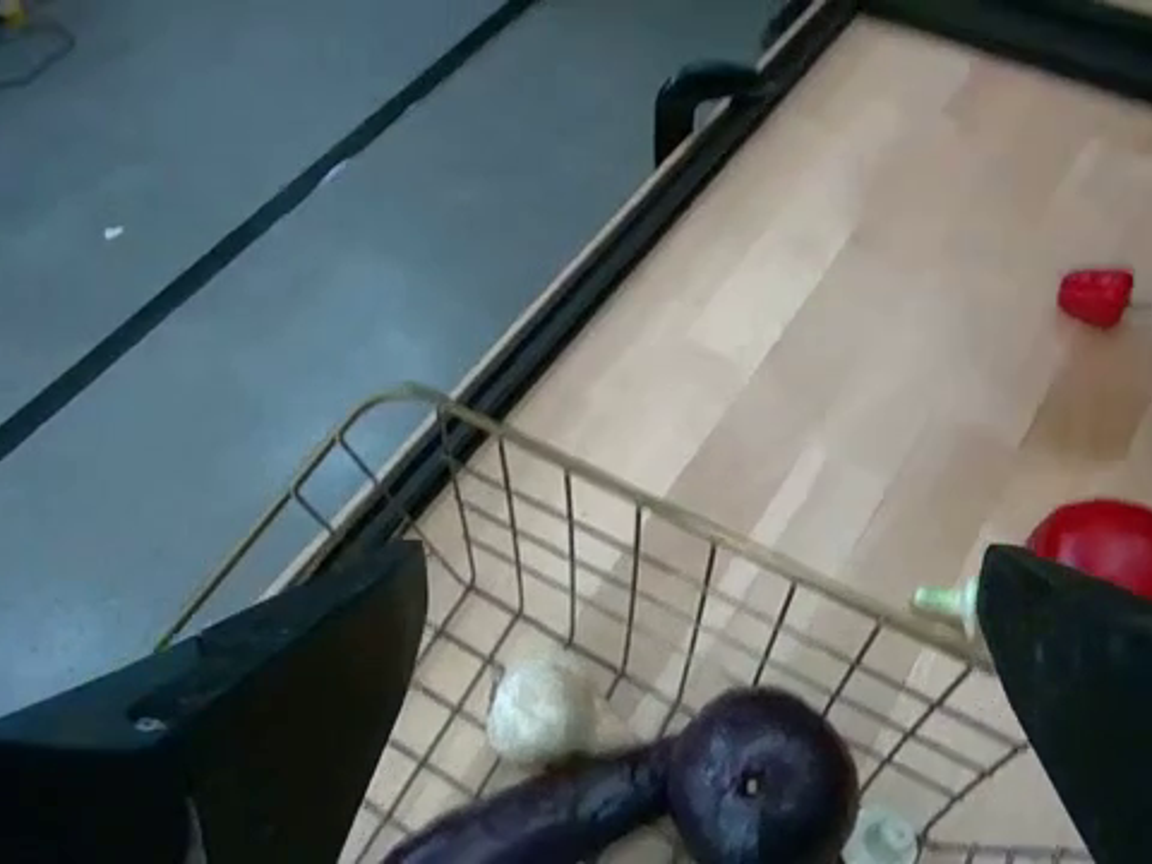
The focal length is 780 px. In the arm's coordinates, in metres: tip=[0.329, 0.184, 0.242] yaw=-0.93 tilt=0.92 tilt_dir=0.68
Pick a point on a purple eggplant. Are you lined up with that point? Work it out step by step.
Purple eggplant: pixel (682, 781)
Going straight down, the gripper lands at: (708, 785)
Offset right in the picture ≈ -0.009 m
Offset up in the picture ≈ 0.003 m
Picture right, in the arm's axes = (cos(yaw), sin(yaw)) = (cos(-0.93), sin(-0.93)) = (0.598, -0.802)
Picture up, in the arm's axes = (-sin(yaw), cos(yaw)) = (0.802, 0.598)
Move = offset right * picture right + offset up * picture up = -0.009 * (0.598, -0.802) + 0.003 * (0.802, 0.598) = (-0.003, 0.009) m
New position = tip + move = (0.329, 0.184) + (-0.003, 0.009) = (0.326, 0.193) m
Length of the move = sqrt((-0.003)^2 + 0.009^2) = 0.009 m
Lined up (within 0.02 m)? 0.009 < 0.02, so yes
